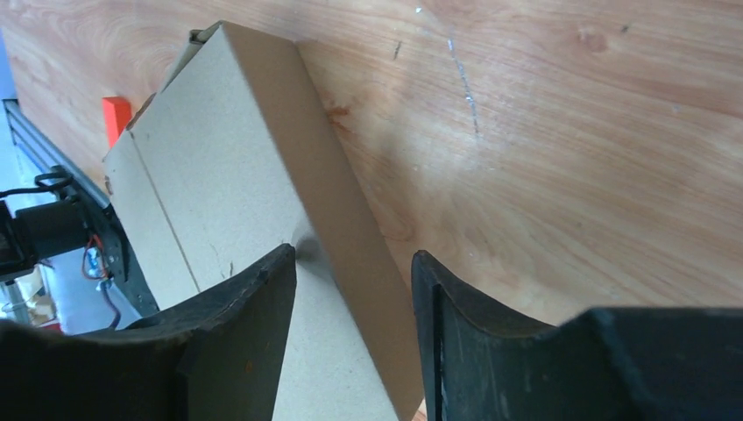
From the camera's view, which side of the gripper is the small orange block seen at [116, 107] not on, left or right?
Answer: right
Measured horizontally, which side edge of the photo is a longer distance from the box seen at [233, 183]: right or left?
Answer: right
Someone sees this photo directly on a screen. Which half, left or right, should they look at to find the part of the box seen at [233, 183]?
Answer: left
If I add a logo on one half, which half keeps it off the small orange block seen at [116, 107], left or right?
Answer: right
